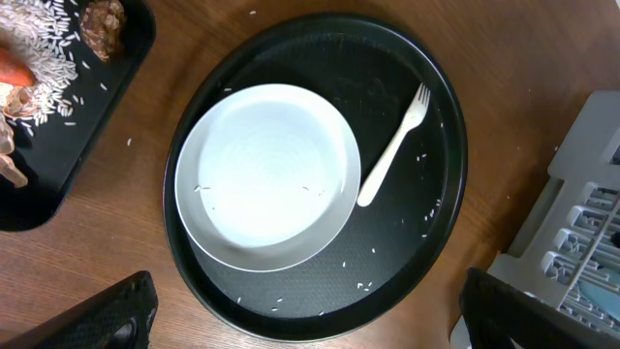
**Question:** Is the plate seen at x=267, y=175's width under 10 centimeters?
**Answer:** no

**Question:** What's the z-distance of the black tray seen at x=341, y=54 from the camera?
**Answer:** 32.4 centimeters

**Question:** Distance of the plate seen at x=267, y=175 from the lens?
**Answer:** 32.2 centimeters

